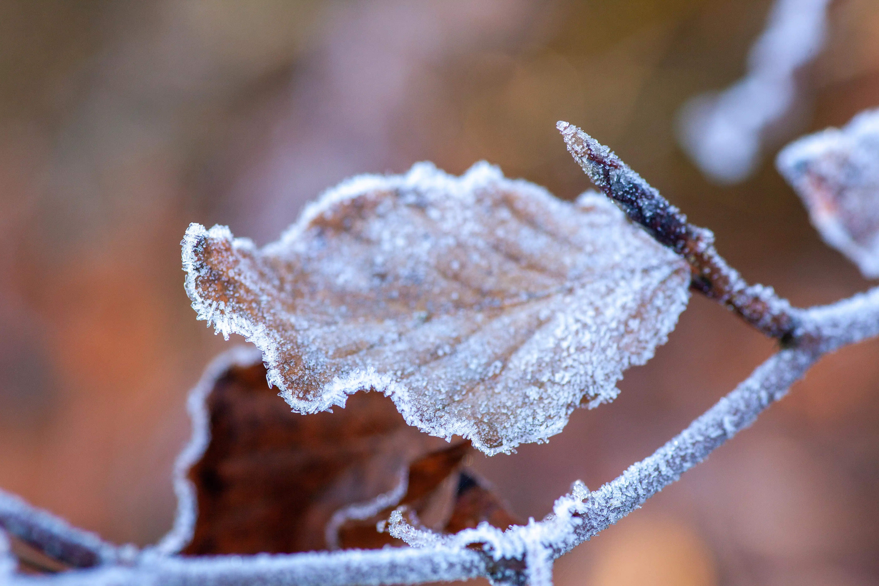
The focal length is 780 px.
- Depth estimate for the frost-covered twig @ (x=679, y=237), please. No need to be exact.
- roughly 0.08 meters
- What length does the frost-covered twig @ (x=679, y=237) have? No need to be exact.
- roughly 0.03 meters
